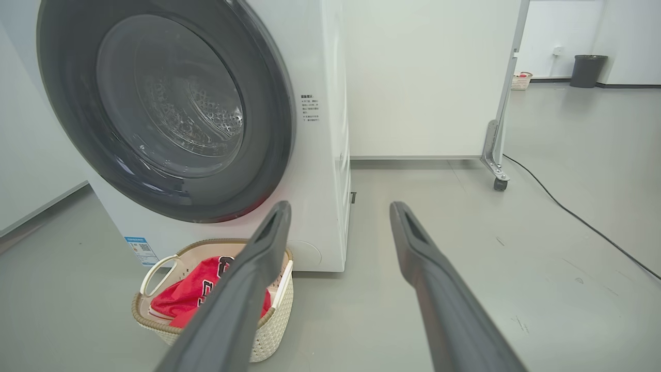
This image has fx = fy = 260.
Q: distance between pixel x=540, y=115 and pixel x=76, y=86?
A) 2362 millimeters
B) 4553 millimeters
A
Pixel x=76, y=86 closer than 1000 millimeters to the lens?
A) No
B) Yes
B
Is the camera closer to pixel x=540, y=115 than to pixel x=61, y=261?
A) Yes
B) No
B
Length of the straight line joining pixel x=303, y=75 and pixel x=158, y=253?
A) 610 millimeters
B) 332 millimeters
A
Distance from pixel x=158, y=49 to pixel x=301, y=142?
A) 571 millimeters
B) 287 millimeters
B
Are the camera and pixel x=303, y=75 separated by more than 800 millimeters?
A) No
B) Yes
A
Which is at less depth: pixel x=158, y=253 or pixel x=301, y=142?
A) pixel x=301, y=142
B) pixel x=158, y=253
A
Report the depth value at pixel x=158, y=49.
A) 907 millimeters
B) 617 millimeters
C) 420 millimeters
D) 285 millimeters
C
